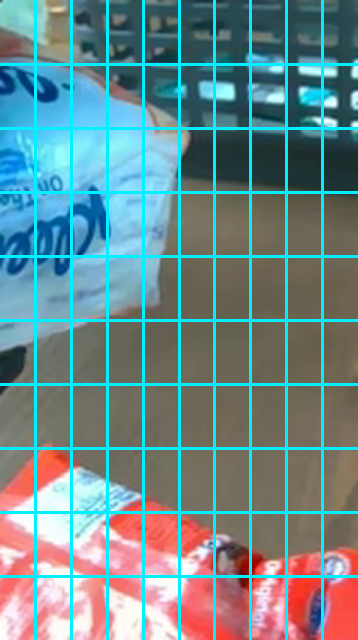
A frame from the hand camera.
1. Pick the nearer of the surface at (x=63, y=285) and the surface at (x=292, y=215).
The surface at (x=63, y=285).
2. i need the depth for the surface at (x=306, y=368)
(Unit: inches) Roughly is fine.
15 inches.
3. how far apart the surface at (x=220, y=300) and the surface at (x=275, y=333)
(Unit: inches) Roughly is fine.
2 inches.
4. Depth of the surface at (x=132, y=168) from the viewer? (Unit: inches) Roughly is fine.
3 inches.
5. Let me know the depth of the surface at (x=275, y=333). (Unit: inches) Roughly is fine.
16 inches.
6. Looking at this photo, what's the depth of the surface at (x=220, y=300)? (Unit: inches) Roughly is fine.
17 inches.
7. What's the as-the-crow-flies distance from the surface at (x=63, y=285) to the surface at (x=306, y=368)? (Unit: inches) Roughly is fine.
12 inches.
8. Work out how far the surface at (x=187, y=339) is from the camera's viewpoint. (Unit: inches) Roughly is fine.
16 inches.
